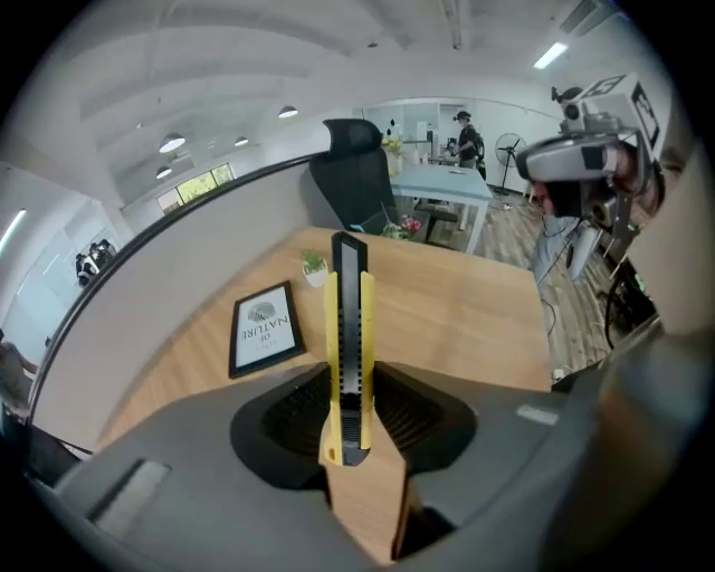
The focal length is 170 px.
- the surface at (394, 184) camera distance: 998 millimetres.
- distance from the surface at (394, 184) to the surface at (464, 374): 1117 millimetres.
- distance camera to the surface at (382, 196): 854 millimetres.
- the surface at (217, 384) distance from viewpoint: 244 millimetres.
